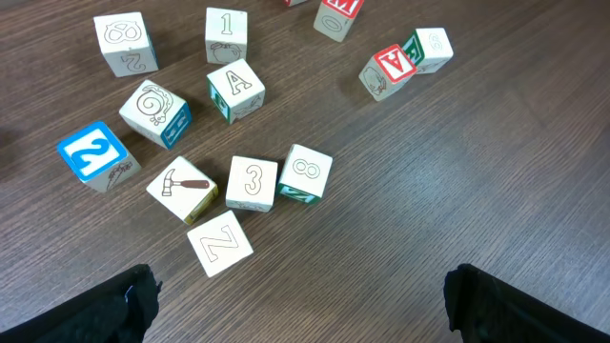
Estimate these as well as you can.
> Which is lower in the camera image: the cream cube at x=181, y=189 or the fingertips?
The fingertips.
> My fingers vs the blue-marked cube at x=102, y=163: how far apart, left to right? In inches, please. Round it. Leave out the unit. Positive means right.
-5
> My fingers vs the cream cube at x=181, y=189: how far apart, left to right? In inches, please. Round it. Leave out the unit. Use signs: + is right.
-3
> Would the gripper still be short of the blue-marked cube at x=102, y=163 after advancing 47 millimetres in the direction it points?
Yes.
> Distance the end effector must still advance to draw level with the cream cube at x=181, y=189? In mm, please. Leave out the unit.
97
